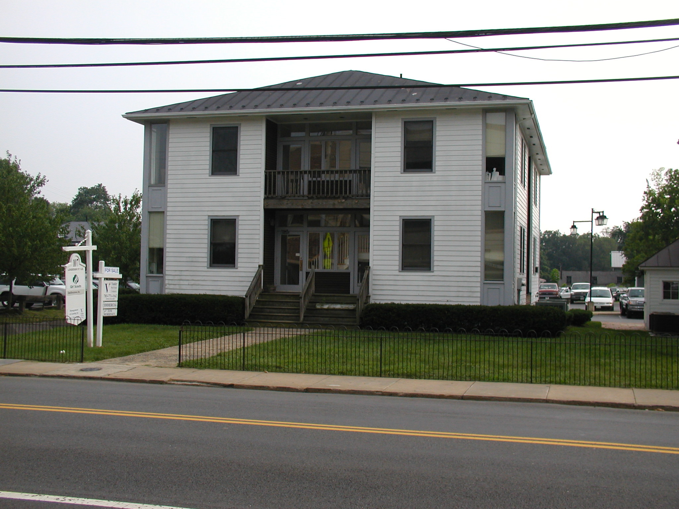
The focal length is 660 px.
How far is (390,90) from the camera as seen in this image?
79.1 ft

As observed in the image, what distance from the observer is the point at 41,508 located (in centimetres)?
564

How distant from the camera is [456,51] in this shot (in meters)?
12.5

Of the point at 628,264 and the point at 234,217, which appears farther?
the point at 628,264

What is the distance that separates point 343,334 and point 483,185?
8.45 m

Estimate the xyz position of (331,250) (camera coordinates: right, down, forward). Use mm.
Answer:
(-322, -171, 24969)

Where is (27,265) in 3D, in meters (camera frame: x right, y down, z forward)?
(-13.02, 0.48, 27.30)

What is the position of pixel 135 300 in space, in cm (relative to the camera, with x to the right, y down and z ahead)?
(-725, 162, 2333)

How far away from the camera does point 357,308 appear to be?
21.4m

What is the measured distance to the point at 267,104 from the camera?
23859mm

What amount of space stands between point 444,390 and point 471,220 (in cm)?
1103

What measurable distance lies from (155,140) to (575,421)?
65.7 feet

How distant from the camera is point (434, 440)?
325 inches

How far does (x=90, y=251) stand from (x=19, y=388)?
6159mm

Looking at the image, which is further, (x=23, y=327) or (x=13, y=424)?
(x=23, y=327)

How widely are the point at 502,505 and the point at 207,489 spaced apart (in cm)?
271

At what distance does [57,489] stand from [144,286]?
19.4 metres

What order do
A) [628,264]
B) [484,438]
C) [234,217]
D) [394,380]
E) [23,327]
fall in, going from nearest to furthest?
1. [484,438]
2. [394,380]
3. [23,327]
4. [234,217]
5. [628,264]

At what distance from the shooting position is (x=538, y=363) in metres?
15.0

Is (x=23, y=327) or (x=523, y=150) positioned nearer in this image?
(x=23, y=327)

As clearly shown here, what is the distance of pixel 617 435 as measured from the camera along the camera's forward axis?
28.4ft

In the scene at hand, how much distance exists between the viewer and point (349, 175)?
24.0 meters

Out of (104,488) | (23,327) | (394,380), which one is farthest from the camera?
(23,327)
